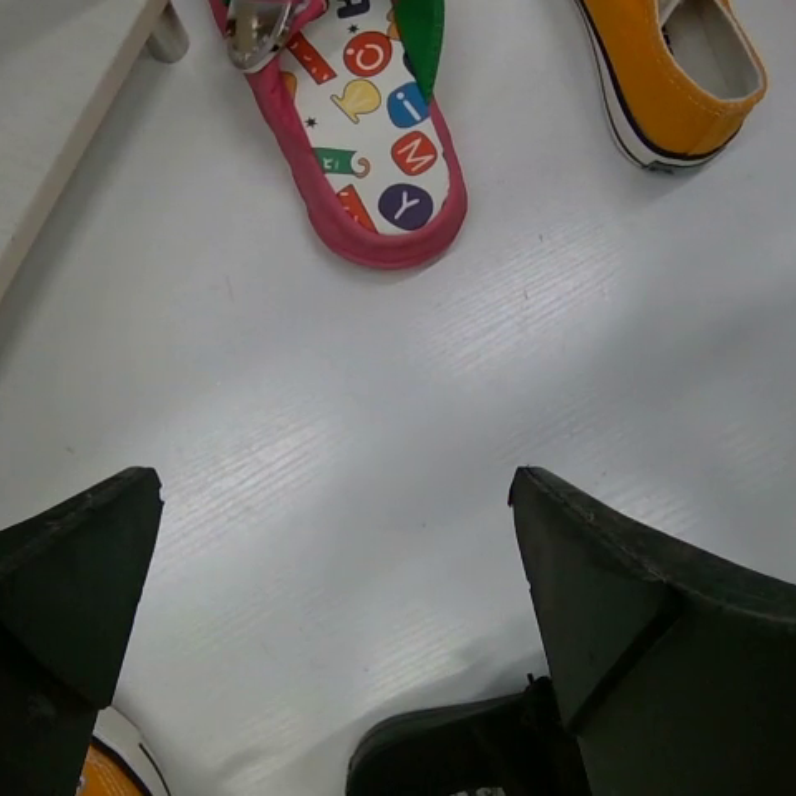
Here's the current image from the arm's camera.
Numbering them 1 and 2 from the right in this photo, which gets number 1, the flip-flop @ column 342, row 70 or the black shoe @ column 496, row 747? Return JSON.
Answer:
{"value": "the black shoe"}
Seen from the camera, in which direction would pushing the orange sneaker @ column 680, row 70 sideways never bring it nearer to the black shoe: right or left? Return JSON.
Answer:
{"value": "right"}
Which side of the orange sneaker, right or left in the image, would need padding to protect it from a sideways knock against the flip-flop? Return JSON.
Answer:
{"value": "left"}
